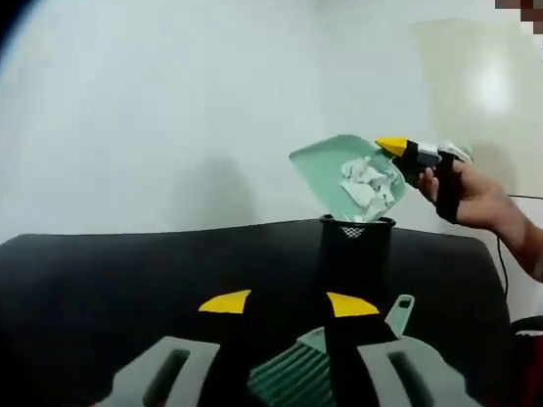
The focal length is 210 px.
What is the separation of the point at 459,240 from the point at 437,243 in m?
0.11

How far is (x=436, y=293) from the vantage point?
185 mm

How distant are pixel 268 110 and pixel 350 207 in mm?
602

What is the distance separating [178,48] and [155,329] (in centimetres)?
72.0

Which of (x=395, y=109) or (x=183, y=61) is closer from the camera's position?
(x=183, y=61)

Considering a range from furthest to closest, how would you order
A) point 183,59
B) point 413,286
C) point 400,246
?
point 183,59, point 400,246, point 413,286

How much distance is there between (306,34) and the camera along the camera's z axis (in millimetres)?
784

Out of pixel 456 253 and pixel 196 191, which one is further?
pixel 196 191

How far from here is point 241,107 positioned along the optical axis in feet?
2.15

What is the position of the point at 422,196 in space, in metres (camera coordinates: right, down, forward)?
(0.530, -0.023, 0.592)

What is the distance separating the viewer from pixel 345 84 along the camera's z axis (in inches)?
31.76

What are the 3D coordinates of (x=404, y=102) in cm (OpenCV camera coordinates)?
(50.4, -39.2, 60.6)

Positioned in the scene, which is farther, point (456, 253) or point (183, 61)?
point (183, 61)

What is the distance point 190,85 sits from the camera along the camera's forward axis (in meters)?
0.54

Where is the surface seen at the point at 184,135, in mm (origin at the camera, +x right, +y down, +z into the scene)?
(-264, -200, 558)

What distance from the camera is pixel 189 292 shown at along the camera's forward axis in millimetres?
228

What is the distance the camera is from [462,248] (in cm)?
34.4

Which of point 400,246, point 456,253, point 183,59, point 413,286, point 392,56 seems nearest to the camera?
point 413,286

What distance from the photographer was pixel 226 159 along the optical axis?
65.5 centimetres

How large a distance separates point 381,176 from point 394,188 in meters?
0.03

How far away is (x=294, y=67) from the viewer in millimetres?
772

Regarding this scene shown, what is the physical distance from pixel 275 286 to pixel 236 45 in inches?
30.69

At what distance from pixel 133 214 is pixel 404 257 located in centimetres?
67.8
